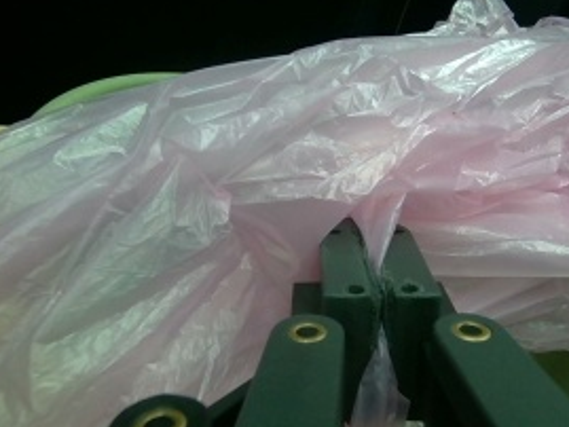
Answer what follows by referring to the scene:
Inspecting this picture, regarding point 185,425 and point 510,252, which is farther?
point 510,252

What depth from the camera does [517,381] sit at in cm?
5.7

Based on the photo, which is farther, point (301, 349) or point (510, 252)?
point (510, 252)

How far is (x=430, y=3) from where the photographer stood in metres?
1.40

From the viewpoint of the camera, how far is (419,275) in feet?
0.27

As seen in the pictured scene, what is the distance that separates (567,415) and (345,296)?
0.04 m

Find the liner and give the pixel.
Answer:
[426, 182]

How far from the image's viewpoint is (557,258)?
4.35 inches

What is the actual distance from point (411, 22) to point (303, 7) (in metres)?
0.34

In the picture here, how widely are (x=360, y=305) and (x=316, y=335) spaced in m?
0.01

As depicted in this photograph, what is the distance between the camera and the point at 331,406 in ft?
0.18

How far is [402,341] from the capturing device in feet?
0.26

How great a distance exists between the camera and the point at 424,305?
7.7 cm

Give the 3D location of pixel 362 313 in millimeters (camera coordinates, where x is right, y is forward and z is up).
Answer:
(14, 79, -17)

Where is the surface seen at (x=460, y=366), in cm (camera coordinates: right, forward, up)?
(2.4, 6.1, -2.1)

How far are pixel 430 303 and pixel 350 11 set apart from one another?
4.999ft

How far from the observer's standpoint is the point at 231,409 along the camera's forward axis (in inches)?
2.49
